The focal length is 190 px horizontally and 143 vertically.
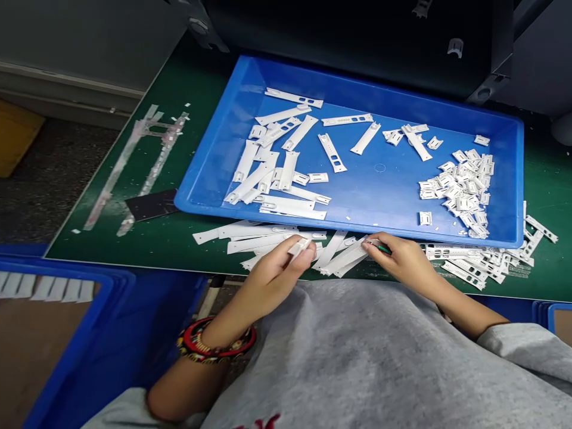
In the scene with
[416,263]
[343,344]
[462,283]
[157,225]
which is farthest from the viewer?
[157,225]

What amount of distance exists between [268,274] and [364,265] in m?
0.204

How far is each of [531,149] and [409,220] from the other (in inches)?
17.51

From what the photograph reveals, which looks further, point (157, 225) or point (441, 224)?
point (157, 225)

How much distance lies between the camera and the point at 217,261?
1.351 ft

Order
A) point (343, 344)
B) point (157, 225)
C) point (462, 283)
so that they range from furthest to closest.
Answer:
point (157, 225)
point (462, 283)
point (343, 344)

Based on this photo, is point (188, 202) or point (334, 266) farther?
point (188, 202)

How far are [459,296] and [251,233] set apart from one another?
1.143 feet

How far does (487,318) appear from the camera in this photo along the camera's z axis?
18.1cm

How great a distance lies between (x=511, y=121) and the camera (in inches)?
9.88

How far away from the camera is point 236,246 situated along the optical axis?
0.395m

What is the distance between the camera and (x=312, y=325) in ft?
0.746

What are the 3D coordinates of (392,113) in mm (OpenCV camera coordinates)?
(218, -298, 374)

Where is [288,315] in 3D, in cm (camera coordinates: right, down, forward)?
(0.5, 17.3, 27.7)

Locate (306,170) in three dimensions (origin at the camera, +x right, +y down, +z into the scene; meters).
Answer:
(0.038, -0.112, 0.391)

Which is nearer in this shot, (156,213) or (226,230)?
(226,230)

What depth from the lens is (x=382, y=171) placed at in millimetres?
361

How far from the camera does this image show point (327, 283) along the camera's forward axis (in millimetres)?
332

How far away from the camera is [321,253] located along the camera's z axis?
1.175 ft

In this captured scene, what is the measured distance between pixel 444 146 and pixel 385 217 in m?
0.262

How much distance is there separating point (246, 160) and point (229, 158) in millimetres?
27

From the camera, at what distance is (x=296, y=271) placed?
20.8 cm

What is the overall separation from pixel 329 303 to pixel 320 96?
0.513 m
